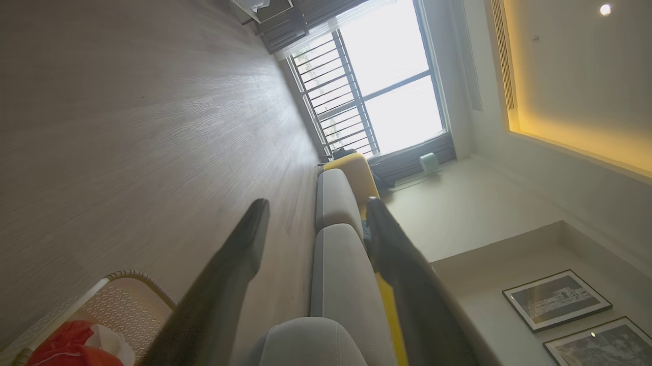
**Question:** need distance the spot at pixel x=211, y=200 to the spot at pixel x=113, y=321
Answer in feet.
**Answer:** about 1.6 ft

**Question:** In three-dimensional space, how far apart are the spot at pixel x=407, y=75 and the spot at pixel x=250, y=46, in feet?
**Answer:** about 7.5 ft

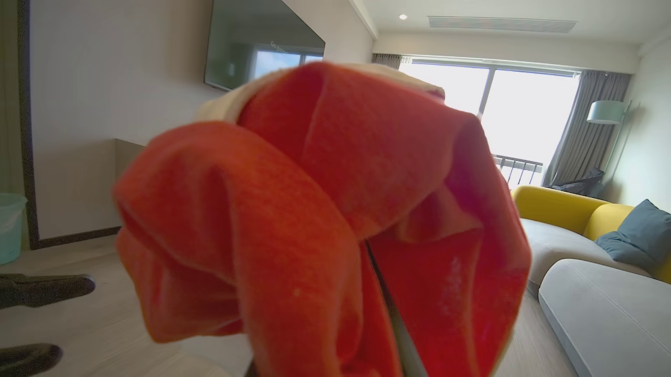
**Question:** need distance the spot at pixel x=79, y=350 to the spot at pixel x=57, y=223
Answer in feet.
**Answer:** about 2.5 ft

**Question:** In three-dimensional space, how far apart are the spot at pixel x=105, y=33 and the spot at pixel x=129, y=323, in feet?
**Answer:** about 3.9 ft

